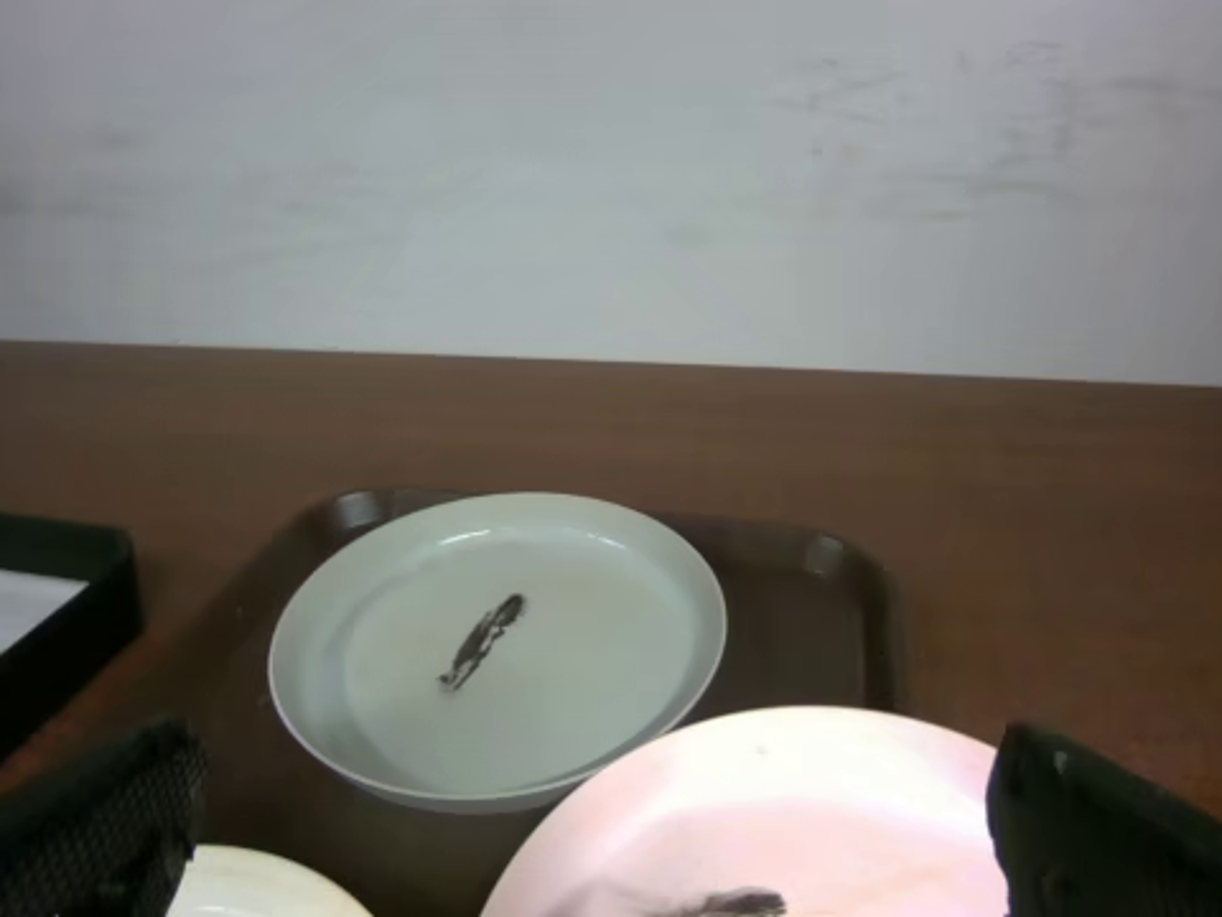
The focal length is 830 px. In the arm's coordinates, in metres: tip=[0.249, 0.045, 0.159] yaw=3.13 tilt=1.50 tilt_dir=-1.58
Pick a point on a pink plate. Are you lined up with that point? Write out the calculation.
Pink plate: pixel (765, 816)
Spot straight below the gripper: below the image
Offset right in the image ≈ 0.050 m
Offset up in the image ≈ 0.121 m
Image right, in the arm's axes = (cos(yaw), sin(yaw)) = (cos(3.13), sin(3.13)) = (-1.000, 0.012)
Image up, in the arm's axes = (-sin(yaw), cos(yaw)) = (-0.012, -1.000)
Move = offset right · image right + offset up · image up = 0.050 · (-1.000, 0.012) + 0.121 · (-0.012, -1.000) = (-0.051, -0.120) m
Target = tip + move = (0.249, 0.045) + (-0.051, -0.120) = (0.198, -0.075) m
Length of the move = √((-0.051)² + (-0.120)²) = 0.130 m
Lined up (within 0.02 m)? 0.130 ≥ 0.02, so no
